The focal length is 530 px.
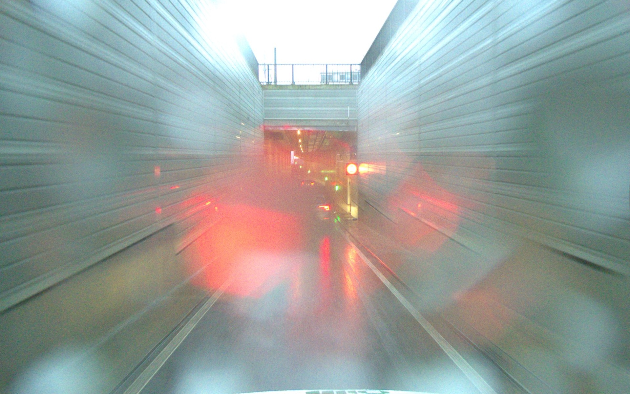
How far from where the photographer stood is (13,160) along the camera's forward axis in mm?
3760

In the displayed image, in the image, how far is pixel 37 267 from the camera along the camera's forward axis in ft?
13.4

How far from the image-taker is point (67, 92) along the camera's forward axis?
15.2ft

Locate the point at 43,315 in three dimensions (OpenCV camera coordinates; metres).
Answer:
(-2.18, 0.91, 4.16)

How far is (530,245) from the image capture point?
656 cm

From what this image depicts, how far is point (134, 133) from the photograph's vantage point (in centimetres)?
644

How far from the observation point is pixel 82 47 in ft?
16.2

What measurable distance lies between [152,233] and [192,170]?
103 inches

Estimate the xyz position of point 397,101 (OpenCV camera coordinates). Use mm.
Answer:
(2275, -2566, 15501)

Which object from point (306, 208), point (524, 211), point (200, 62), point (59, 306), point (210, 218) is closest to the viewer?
point (59, 306)

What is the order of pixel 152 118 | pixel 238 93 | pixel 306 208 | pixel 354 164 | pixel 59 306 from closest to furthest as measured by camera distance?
pixel 59 306 → pixel 152 118 → pixel 238 93 → pixel 306 208 → pixel 354 164

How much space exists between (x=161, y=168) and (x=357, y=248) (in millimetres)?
8944

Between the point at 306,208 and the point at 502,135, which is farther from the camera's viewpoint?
the point at 306,208

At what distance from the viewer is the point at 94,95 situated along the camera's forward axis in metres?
5.21

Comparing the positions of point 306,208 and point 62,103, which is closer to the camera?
point 62,103

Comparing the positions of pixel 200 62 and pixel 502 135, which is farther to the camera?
pixel 200 62

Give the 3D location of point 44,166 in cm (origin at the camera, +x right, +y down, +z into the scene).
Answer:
(-222, -21, 426)

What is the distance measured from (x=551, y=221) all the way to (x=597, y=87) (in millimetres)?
1596

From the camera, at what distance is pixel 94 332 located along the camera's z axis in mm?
5136

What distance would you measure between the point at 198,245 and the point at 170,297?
2434 millimetres

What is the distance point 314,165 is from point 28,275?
1741 cm

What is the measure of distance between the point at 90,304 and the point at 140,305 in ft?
4.84

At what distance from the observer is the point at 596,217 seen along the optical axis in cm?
505
